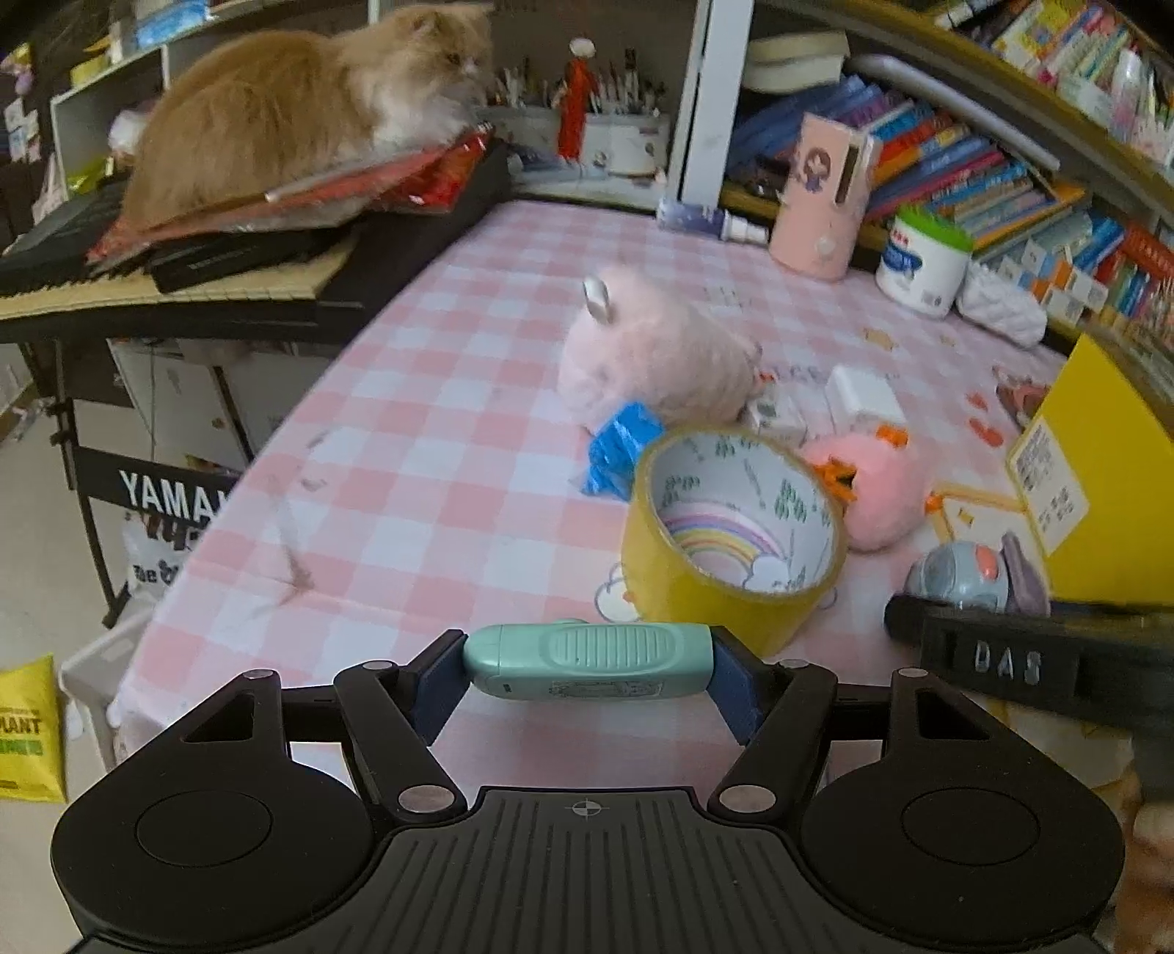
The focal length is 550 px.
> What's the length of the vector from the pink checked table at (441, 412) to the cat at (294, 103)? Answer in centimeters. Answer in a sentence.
Measured in 3D, the distance from the pink checked table at (441, 412) to the cat at (294, 103) is 38.2 centimeters.
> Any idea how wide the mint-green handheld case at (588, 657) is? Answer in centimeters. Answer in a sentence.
The true width of the mint-green handheld case at (588, 657) is 1.9 centimeters.
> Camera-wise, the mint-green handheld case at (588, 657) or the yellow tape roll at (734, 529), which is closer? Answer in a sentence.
From the camera's viewpoint, the closer of the mint-green handheld case at (588, 657) and the yellow tape roll at (734, 529) is the mint-green handheld case.
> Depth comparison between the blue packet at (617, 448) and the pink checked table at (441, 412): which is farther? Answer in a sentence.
In terms of distance to the camera, between the blue packet at (617, 448) and the pink checked table at (441, 412) the larger belongs to the pink checked table.
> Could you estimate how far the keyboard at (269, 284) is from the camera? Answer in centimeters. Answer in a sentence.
The depth of the keyboard at (269, 284) is 34.7 centimeters.
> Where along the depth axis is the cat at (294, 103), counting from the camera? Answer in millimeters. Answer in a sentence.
Along the camera's viewing axis, the cat at (294, 103) is 348 millimeters out.
